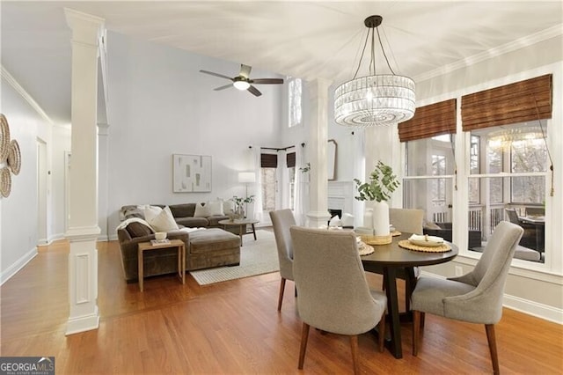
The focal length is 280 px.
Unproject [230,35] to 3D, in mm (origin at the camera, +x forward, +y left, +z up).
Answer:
(2789, 501, 1502)

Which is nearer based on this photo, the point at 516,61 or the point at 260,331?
the point at 260,331

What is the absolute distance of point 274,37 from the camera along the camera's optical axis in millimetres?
2807

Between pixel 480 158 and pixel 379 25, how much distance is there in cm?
199

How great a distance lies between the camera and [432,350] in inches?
84.8

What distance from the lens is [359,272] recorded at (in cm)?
168

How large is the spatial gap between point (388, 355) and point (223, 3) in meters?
3.00

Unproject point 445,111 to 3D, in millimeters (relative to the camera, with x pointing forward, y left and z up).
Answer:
(3529, -2054, 953)

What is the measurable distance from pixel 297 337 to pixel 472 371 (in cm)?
124

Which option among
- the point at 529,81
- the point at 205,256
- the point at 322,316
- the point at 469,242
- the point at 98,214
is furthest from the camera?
the point at 98,214

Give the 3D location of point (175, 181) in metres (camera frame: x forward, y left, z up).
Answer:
(7.25, 2.73, 0.15)

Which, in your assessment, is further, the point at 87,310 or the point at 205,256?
the point at 205,256

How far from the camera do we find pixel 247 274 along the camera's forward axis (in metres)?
3.99

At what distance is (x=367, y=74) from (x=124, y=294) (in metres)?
4.03

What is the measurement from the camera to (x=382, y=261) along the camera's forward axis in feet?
6.34

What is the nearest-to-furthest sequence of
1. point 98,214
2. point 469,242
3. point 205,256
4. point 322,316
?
point 322,316
point 469,242
point 205,256
point 98,214

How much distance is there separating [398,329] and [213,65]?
7.96 m

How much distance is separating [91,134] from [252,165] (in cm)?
612

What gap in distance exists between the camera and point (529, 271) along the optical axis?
2842 mm

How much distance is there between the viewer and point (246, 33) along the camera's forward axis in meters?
2.73

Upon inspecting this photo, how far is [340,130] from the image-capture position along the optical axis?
6.63 meters

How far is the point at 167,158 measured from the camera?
7.22 m
